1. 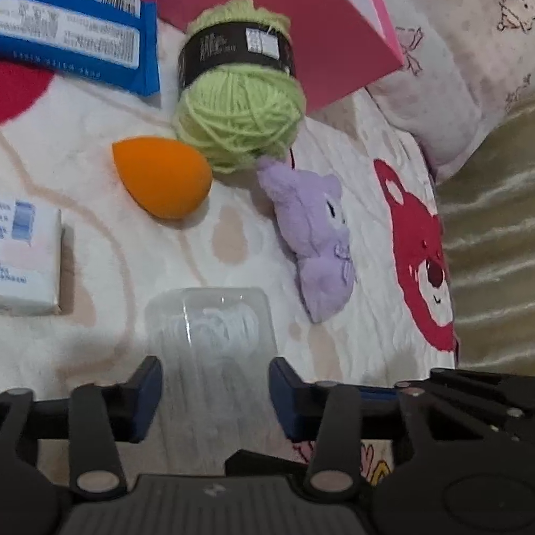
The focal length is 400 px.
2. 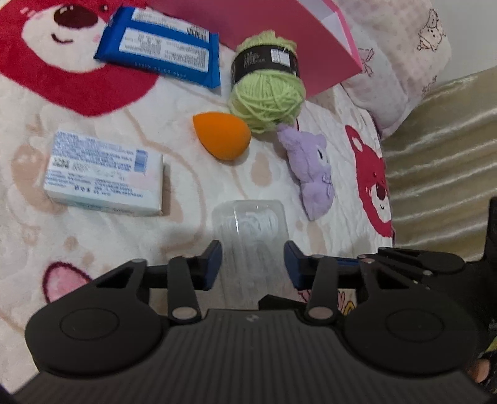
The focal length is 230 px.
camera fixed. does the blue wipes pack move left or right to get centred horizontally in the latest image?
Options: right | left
right
